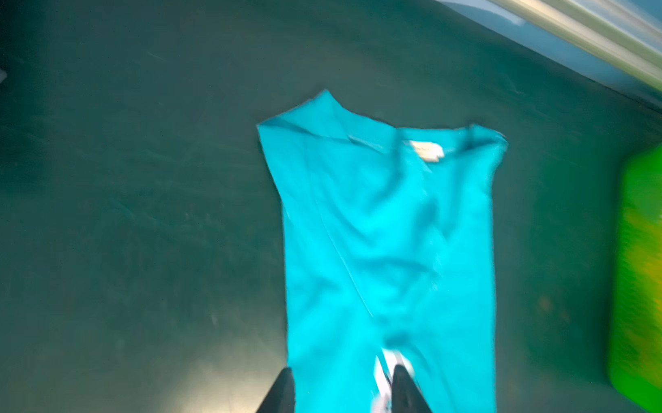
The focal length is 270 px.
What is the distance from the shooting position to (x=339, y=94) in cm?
25.6

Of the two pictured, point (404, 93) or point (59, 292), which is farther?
point (404, 93)

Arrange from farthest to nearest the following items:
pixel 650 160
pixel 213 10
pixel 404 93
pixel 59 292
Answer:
pixel 650 160, pixel 404 93, pixel 213 10, pixel 59 292

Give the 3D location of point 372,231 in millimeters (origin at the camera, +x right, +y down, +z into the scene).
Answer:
(41, 23, 261)

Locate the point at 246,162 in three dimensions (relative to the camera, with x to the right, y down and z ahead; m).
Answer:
(-0.071, -0.035, 0.235)

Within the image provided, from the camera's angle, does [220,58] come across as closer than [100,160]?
No

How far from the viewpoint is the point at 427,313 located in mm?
274

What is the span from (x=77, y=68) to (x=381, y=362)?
0.334m

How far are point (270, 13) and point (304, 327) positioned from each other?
0.261 m

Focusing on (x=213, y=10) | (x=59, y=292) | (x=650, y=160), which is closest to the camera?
(x=59, y=292)

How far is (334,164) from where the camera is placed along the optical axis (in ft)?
0.823

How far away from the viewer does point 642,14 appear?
25.8 centimetres

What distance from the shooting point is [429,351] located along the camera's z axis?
273 mm

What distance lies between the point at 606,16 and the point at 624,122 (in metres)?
0.174

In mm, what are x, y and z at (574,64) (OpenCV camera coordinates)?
(309, -168, 327)

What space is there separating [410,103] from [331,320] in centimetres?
21.3

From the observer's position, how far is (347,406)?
9.88 inches

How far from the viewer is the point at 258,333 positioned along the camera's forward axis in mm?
235

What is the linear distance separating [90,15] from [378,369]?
1.179 feet

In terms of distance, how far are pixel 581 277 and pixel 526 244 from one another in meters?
0.102

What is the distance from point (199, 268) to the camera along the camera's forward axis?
225mm

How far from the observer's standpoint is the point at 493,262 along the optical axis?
0.298 m
